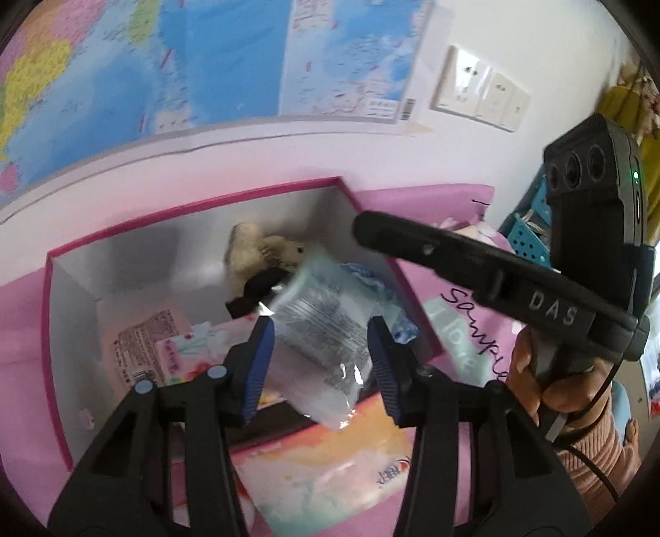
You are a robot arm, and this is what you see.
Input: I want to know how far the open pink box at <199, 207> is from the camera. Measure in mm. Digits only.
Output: 174
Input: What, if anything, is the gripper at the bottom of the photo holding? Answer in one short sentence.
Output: Its jaws are open around a clear plastic packet, but it does not appear to be gripping it.
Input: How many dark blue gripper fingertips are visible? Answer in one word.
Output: Two
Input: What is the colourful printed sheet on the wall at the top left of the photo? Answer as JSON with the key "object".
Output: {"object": "map"}
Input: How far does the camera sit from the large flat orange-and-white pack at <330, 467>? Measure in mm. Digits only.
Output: 126
